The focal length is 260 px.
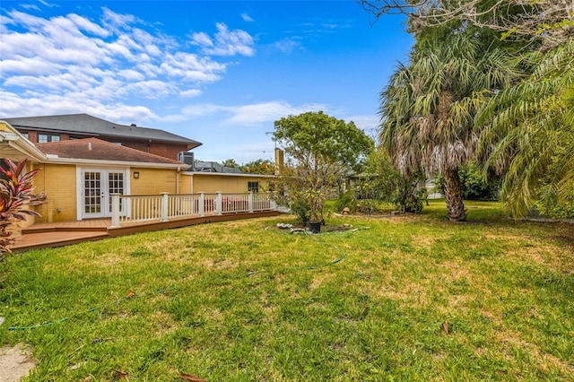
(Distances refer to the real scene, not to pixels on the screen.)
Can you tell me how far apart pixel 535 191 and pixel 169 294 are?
6602mm

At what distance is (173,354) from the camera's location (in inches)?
103

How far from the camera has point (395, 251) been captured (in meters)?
6.55

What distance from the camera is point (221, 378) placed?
2.30 meters

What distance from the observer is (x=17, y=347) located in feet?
9.05

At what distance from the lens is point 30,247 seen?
669 cm

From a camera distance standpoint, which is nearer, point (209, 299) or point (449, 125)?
point (209, 299)

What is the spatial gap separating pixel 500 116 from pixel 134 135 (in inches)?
1004

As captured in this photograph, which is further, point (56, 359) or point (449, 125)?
point (449, 125)

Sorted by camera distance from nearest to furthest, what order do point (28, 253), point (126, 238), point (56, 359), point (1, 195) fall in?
point (56, 359), point (1, 195), point (28, 253), point (126, 238)

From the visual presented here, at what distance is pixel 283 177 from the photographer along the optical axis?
10641mm

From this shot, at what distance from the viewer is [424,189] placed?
14539 millimetres

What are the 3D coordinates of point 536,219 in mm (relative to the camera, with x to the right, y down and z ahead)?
(10484, 1186, 11031)

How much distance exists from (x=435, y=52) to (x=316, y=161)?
6.28m

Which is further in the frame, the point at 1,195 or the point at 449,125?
the point at 449,125

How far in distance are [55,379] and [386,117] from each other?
12367 mm

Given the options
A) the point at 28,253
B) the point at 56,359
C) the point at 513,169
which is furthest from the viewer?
the point at 28,253

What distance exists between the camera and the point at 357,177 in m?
16.8

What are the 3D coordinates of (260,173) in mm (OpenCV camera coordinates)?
(-1746, -1154, 17344)

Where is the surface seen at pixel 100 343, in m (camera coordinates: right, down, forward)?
(-1.98, 1.62, 2.78)

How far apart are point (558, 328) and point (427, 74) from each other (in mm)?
9305

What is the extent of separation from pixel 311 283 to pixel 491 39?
1174 cm

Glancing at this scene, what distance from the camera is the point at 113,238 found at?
8352 mm
